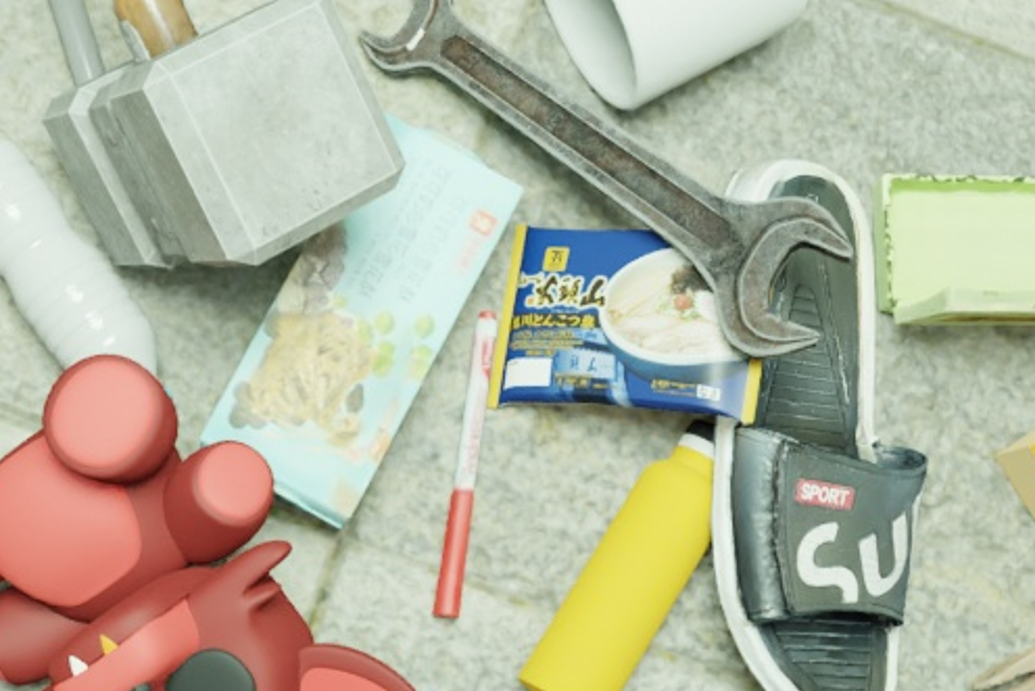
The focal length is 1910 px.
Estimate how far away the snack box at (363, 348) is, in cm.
85.3
